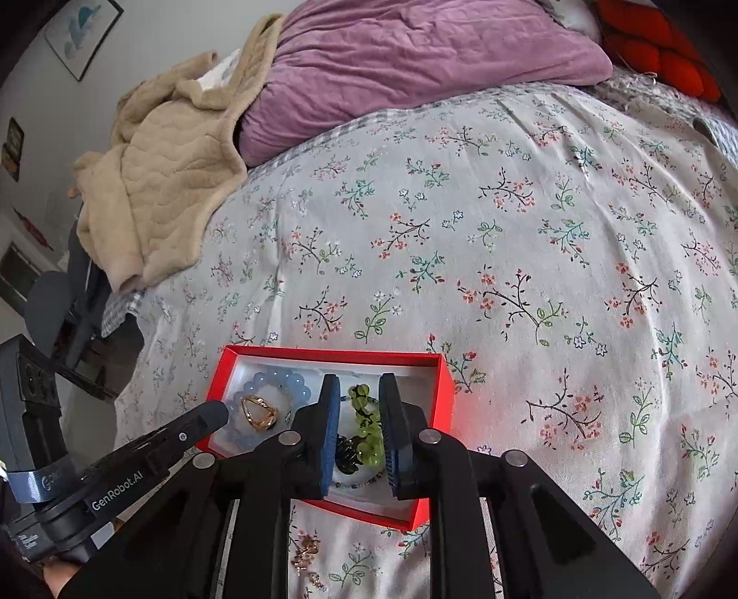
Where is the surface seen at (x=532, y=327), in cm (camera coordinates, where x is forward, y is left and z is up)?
(17.3, -12.1, -1.1)

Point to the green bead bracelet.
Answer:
[367, 429]

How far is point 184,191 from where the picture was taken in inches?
20.38

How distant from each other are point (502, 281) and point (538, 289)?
1.15 inches

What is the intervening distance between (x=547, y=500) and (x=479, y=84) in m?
0.55

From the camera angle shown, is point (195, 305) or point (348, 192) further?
point (195, 305)

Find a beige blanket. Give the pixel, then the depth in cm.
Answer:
(162,175), 55.8 cm

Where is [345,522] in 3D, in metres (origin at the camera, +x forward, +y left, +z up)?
(0.160, 0.011, -0.149)

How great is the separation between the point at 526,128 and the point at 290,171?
1.098 ft

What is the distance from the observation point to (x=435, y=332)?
20.9 cm

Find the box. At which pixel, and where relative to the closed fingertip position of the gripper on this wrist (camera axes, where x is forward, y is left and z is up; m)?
(441, 399), offset (0.012, -0.042, -0.010)

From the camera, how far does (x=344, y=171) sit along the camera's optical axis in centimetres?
32.1

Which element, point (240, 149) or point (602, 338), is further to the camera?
point (240, 149)

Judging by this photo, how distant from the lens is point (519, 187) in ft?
0.73

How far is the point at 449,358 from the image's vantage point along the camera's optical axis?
0.641 ft

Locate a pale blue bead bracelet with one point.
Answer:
(277, 380)

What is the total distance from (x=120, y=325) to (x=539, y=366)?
1201 mm

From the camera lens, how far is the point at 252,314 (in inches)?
12.14

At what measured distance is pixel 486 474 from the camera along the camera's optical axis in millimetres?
65

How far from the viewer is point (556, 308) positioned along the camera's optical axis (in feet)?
0.56
